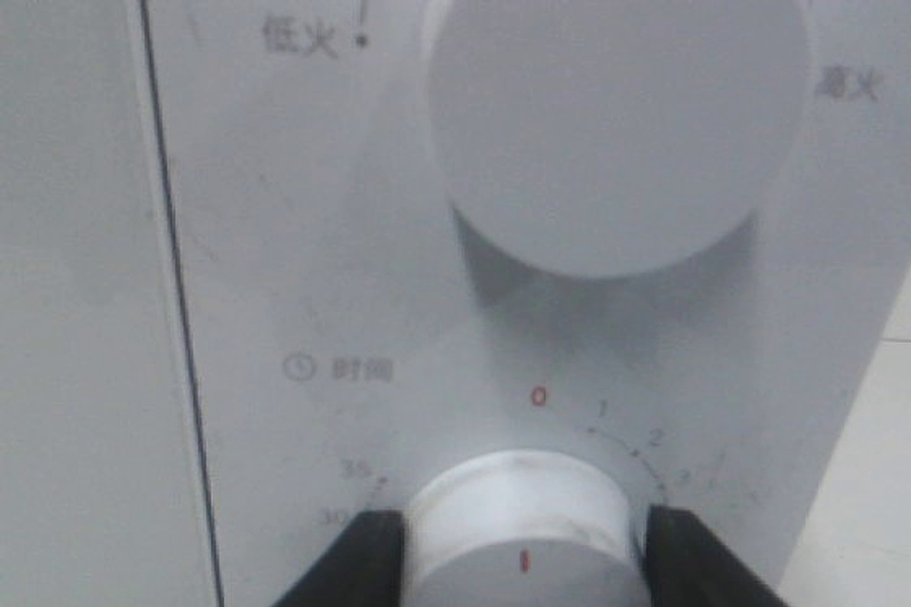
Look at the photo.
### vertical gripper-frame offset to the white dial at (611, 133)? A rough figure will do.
6 cm up

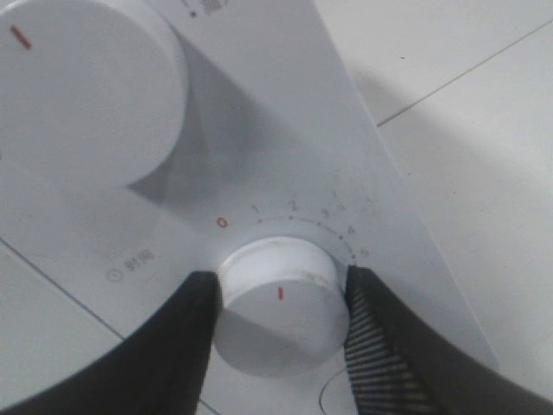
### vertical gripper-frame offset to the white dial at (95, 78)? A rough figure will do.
6 cm up

